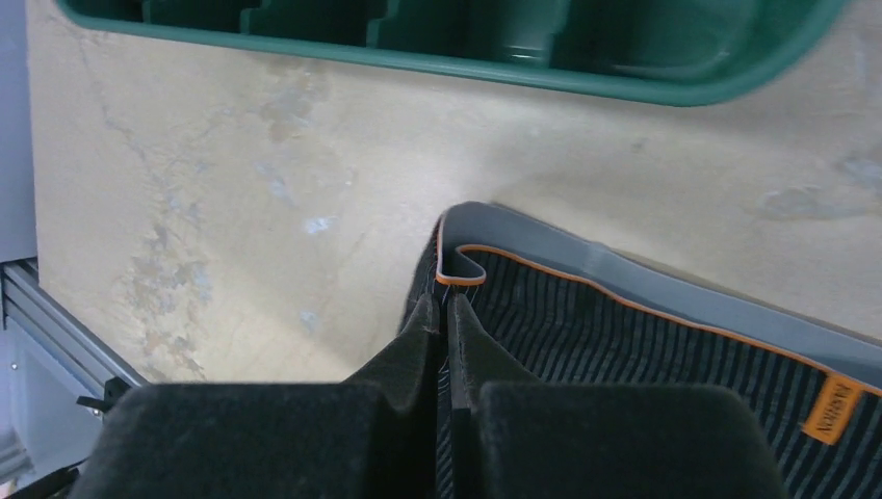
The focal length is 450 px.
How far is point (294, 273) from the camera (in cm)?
30.4
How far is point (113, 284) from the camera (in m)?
0.412
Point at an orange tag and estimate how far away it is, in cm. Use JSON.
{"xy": [825, 425], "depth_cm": 17.9}
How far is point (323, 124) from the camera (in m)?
0.261
